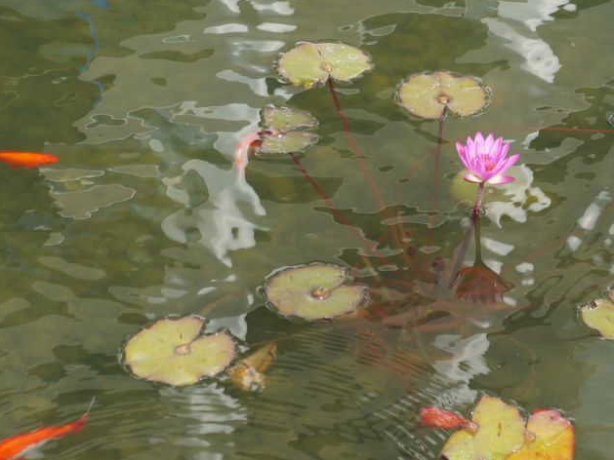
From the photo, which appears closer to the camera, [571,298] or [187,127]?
[571,298]

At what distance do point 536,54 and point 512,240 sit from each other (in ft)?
2.34

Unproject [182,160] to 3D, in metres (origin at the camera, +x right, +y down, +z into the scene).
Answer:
(-0.32, -0.18, 2.34)

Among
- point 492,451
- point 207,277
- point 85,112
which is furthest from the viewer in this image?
point 85,112

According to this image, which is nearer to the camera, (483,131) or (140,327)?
(140,327)

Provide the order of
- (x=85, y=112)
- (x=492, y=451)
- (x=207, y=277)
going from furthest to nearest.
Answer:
1. (x=85, y=112)
2. (x=207, y=277)
3. (x=492, y=451)

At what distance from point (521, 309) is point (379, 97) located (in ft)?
2.53

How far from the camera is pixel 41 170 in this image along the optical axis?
2317mm

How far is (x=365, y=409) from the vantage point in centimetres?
182

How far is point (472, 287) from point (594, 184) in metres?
0.47

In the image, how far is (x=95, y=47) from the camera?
264cm

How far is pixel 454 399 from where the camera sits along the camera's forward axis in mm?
1828

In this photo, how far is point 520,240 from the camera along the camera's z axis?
2.14 metres

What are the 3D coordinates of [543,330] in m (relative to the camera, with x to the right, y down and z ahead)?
(0.52, 0.22, 1.95)

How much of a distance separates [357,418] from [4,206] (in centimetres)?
103

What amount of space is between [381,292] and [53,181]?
879 millimetres

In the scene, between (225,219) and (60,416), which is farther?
(225,219)

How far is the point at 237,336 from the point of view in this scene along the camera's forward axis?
194cm

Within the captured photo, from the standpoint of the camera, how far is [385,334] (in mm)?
1954

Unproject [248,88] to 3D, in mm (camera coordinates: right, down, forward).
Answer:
(-161, -391, 2499)

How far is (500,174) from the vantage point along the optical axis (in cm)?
207

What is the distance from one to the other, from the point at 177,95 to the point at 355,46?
0.53 meters

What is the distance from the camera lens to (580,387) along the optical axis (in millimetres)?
1851
